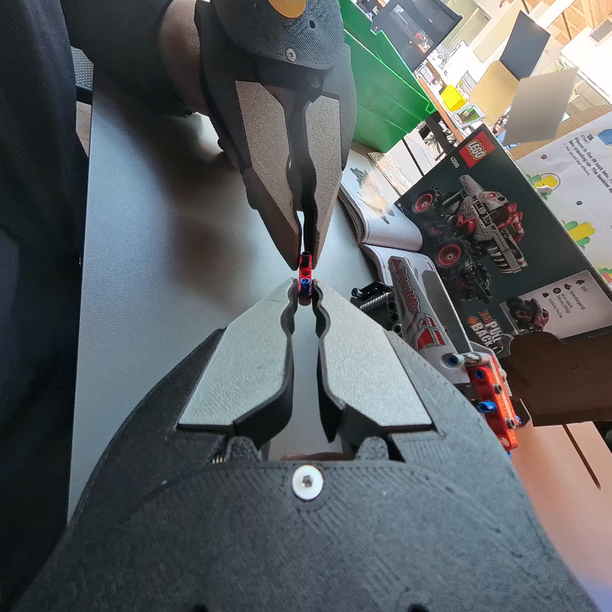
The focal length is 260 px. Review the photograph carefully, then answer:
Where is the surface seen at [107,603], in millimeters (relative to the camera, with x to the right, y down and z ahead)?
(-28, 42, 37)

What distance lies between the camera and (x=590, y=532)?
1.002ft

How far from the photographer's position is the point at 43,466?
0.100 m

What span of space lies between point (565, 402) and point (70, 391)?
18.86 inches

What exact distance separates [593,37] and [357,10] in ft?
27.520

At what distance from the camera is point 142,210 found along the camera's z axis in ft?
0.551

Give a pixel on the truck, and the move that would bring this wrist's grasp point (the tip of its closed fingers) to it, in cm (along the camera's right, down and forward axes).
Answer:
(427, 331), offset (7.1, 2.9, -0.4)

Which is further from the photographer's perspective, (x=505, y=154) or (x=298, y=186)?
(x=505, y=154)

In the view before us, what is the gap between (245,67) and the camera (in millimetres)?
132

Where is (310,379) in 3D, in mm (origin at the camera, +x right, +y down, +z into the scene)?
(3, 52, 183)

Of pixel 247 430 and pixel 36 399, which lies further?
pixel 36 399

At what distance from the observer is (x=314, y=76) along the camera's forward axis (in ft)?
0.487

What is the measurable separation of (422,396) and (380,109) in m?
0.470

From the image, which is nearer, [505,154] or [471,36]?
[505,154]

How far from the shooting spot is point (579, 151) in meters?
0.371

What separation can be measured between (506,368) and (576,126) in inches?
14.58

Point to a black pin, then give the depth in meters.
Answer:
(306,255), 0.157 meters

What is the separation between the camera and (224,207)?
20.9 cm

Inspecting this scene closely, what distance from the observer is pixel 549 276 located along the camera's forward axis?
10.54 inches
